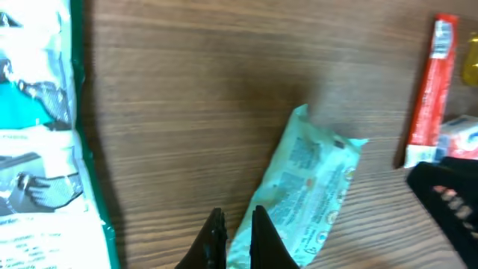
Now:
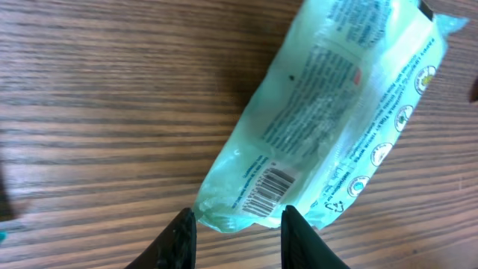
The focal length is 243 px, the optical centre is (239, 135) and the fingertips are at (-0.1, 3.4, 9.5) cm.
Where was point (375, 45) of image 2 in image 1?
[315, 167]
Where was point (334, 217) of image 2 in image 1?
[312, 257]
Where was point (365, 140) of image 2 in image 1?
[321, 211]
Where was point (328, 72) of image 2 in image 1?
[292, 184]
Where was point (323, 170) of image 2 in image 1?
[298, 231]
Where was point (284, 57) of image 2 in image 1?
[269, 178]
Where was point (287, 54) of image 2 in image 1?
[270, 177]
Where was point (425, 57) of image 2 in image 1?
[347, 163]
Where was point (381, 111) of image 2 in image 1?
[327, 194]
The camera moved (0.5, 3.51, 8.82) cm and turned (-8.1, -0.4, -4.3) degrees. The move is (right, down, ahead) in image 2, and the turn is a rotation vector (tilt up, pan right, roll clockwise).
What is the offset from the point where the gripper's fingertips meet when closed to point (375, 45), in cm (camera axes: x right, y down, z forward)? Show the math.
Same point in image 1: (315, 167)
Lens distortion: small
With the camera's turn undone = (315, 167) rotated by (8.1, 0.4, 4.3) degrees = (315, 138)
Shift in y = 138 − 45 = 93 px
Pixels from centre = 138 − 135 = 3 px
Depth = (focal length × move down − pixels from centre × move ahead) ÷ shift = (243 × 3.51 − 3 × 8.82) ÷ 93 = (852.93 − 26.46) ÷ 93 = 826.47 ÷ 93 = 8.9 cm
Right of the camera = (x − centre x) × depth ÷ focal length = (375 − 239) × 8.9 ÷ 243 = 5.0 cm
Down from the camera = (y − centre y) × depth ÷ focal length = (45 − 135) × 8.9 ÷ 243 = -3.3 cm
From the fingertips = (right, down, depth) − fingertips = (5.0, -3.3, 8.9) − (-0.1, 3.4, 9.5) = (5.1, -6.7, -0.6) cm
Between the fingers? no
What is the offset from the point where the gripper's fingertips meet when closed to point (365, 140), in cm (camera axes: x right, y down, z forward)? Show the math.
Same point in image 1: (321, 211)
Lens distortion: small
With the camera's turn undone = (321, 211) rotated by (8.1, 0.4, 4.3) degrees = (316, 181)
Shift in x = 316 − 365 = -49 px
Pixels from centre = 316 − 239 = 77 px
Depth = (focal length × move right − pixels from centre × move ahead) ÷ shift = (243 × 0.5 − 77 × 8.82) ÷ (-49) = (121.5 − 679.14) ÷ (-49) = -557.64 ÷ (-49) = 11.4 cm
Right of the camera = (x − centre x) × depth ÷ focal length = (365 − 239) × 11.4 ÷ 243 = 5.9 cm
Down from the camera = (y − centre y) × depth ÷ focal length = (140 − 135) × 11.4 ÷ 243 = 0.2 cm
From the fingertips = (right, down, depth) − fingertips = (5.9, 0.2, 11.4) − (-0.1, 3.4, 9.5) = (6.0, -3.2, 1.9) cm
Between the fingers? no
